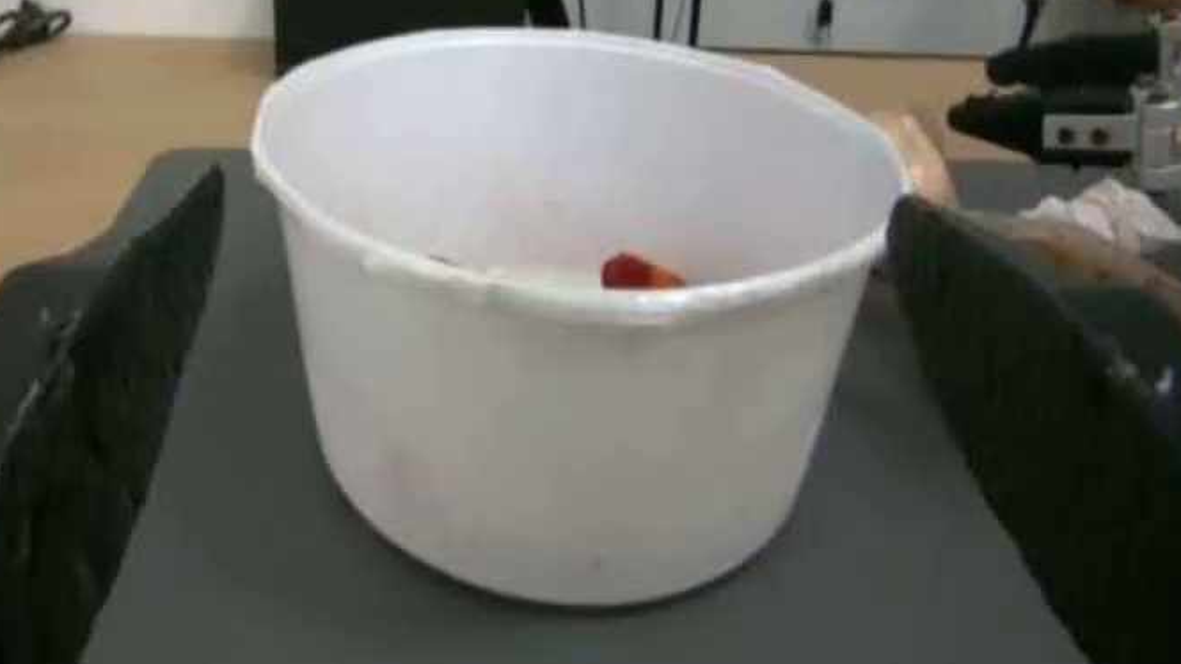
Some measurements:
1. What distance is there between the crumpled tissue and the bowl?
38.7 centimeters
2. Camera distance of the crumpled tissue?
45.8 centimeters
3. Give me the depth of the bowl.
22.9 centimeters
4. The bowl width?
17.7 centimeters
